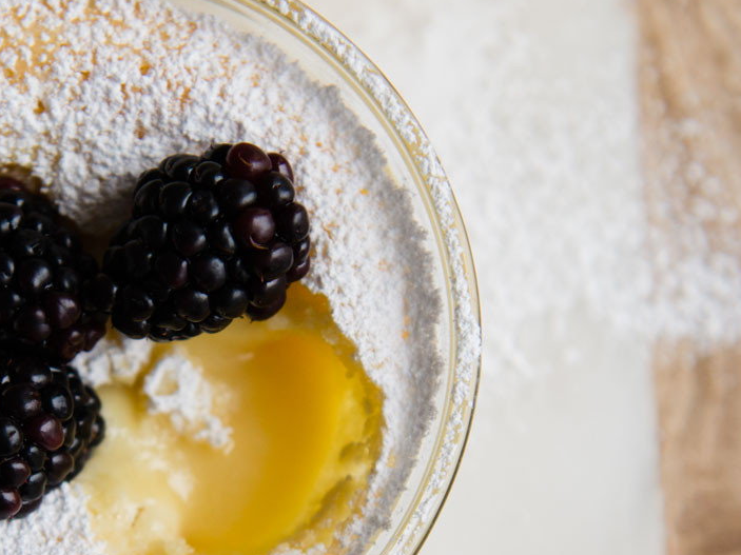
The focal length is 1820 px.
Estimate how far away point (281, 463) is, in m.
0.20
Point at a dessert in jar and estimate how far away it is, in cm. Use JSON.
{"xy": [191, 422], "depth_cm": 19.7}
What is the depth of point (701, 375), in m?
0.24
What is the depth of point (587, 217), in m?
0.24
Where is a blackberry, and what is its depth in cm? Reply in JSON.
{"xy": [207, 243], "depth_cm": 17.6}
